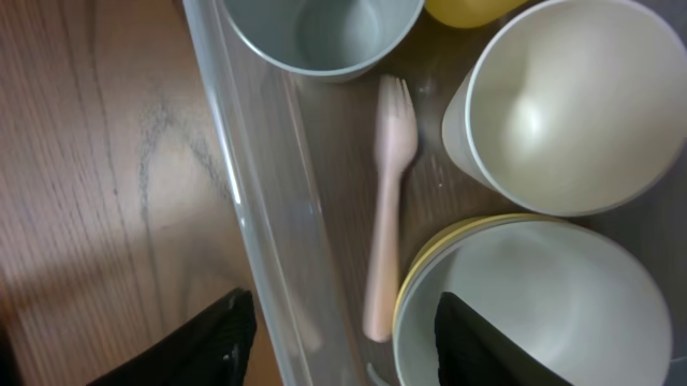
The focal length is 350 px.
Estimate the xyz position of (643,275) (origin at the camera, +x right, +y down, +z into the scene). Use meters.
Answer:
(0.133, 0.037, 0.151)

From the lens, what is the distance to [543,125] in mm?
195

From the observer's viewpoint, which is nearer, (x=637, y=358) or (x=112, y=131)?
(x=637, y=358)

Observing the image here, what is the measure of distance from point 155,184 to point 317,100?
0.388 feet

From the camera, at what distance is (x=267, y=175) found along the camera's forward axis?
0.22 m

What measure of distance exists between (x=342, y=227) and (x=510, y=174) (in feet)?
0.34

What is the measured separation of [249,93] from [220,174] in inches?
2.11

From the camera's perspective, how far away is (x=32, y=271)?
23.8cm

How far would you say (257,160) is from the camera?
0.716ft

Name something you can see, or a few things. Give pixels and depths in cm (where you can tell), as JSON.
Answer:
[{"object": "white bowl", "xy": [527, 306], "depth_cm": 21.3}, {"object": "pale pink plastic fork", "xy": [383, 204], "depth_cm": 21.1}, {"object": "cream cup", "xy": [568, 102]}]

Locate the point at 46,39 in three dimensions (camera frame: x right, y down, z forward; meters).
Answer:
(-0.183, -0.095, 0.215)

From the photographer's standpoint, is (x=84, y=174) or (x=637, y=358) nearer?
(x=637, y=358)

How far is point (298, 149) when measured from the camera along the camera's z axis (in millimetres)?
216

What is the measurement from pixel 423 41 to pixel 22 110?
0.841ft

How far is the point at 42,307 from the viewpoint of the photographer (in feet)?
0.79

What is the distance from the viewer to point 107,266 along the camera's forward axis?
0.23 meters

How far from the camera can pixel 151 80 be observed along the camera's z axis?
8.46 inches

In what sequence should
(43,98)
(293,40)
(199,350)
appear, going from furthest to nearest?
(43,98)
(293,40)
(199,350)
